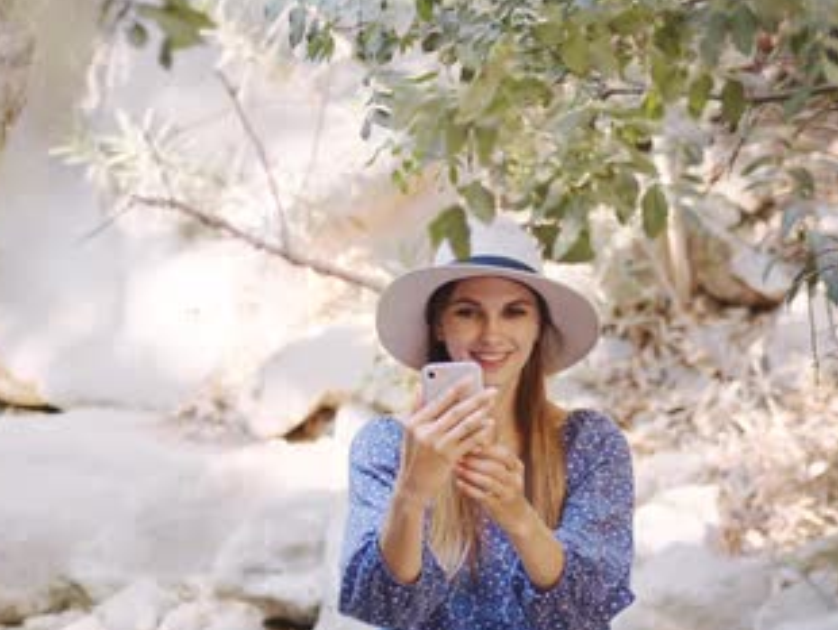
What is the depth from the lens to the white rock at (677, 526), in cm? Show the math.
Edges: (634, 530), (719, 510)
Real span parallel to the image plane ≈ 22.3 cm
Span in the image = √((719 − 634)² + (530 − 510)²) = 87 px
Focal length ≈ 1480 px
Distance from the camera = focal length × real span ÷ span in the image = 1480 × 22.3 ÷ 87 = 379.4 cm
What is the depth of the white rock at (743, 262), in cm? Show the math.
Edges: (685, 237), (791, 285)
Real span parallel to the image plane ≈ 36.1 cm
Span in the image = √((791 − 685)² + (285 − 237)²) = 116 px
Distance from the camera = focal length × real span ÷ span in the image = 1480 × 36.1 ÷ 116 = 460.6 cm
